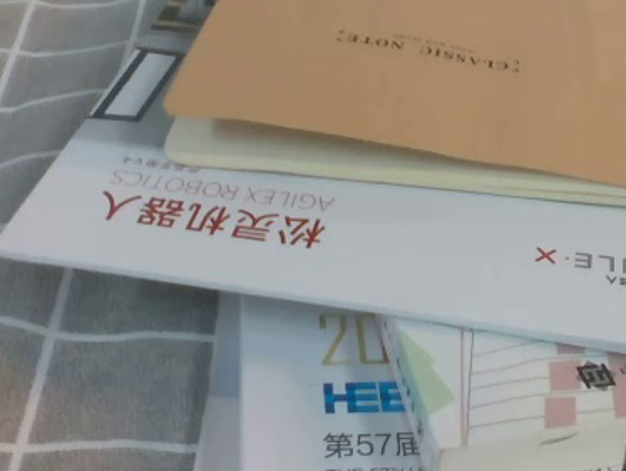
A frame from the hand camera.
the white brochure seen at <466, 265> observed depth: 27 centimeters
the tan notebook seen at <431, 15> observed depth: 34 centimeters
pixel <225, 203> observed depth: 30 centimeters
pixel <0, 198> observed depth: 35 centimeters
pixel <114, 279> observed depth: 32 centimeters
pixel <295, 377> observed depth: 27 centimeters
